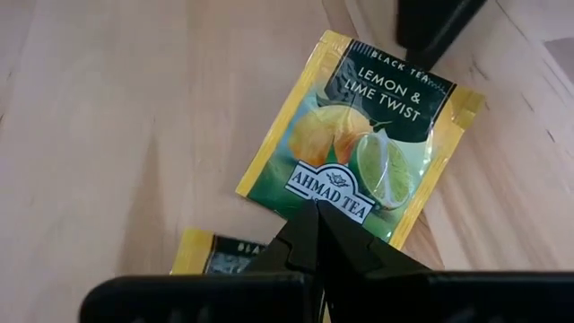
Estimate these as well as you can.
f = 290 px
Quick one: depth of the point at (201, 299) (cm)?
Approximately 3.6 centimetres.

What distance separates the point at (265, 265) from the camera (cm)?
Approximately 6.2 centimetres.

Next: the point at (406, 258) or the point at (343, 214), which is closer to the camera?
The point at (406, 258).

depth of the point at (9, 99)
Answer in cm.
Approximately 18.1 centimetres.

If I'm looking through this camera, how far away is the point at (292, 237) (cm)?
Approximately 7.5 centimetres.

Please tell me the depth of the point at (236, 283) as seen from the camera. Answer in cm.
Approximately 3.5 centimetres.

